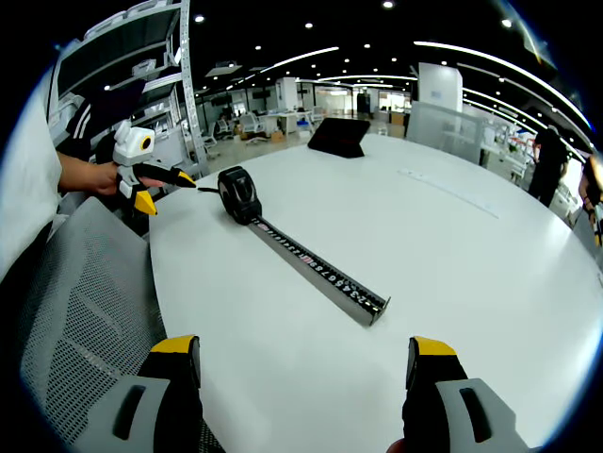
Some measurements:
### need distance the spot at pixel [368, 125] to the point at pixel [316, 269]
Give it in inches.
21.4

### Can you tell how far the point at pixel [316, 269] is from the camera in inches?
8.5

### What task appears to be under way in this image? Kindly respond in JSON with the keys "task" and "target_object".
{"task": "manipulating a tape measure on a table with grippers", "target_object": "tape measure"}

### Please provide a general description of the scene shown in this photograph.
The photograph shows a white tabletop in a large open-plan office, with a partly extended tape measure lying on it and a dark, angular object standing farther back. A grey mesh chair is beside the table, and a person at the left holds a white, black and yellow gripper device. Desks, chairs and bright ceiling lights are visible in the background.

